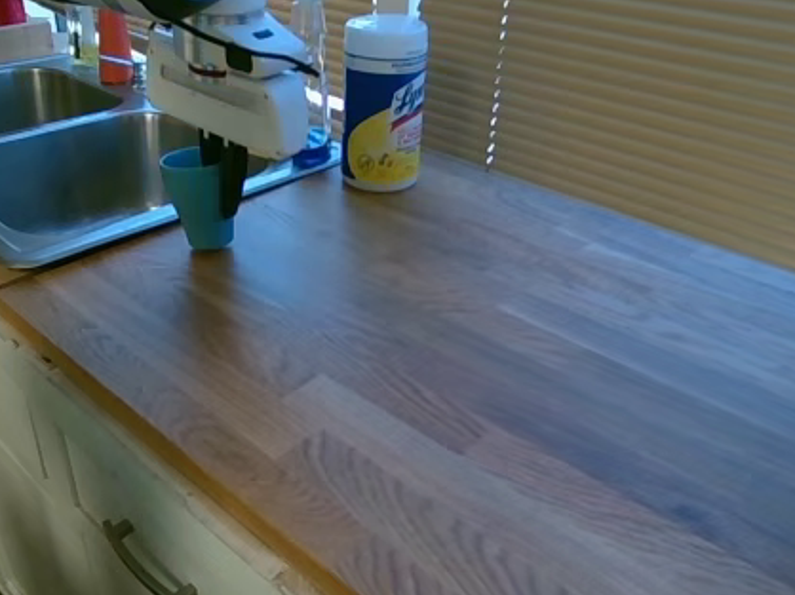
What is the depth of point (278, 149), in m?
0.695
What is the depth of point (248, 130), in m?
0.712
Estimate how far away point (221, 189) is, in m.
0.789
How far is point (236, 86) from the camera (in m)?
0.697
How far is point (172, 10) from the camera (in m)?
0.585
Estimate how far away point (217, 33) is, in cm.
65.9
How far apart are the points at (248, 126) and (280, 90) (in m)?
0.058
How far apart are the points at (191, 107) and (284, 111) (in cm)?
12.8
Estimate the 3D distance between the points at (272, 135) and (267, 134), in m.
0.008
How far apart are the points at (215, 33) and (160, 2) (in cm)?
9.0
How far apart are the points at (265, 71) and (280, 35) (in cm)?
5.2
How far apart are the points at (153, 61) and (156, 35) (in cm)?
2.8
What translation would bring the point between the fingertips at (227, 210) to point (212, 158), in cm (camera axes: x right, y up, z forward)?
-1.1, 4.9, -3.7
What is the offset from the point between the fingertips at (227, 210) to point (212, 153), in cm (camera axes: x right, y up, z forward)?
-1.0, 5.4, -4.1
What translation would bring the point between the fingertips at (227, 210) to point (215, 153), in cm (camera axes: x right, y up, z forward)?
-0.6, 5.3, -4.5
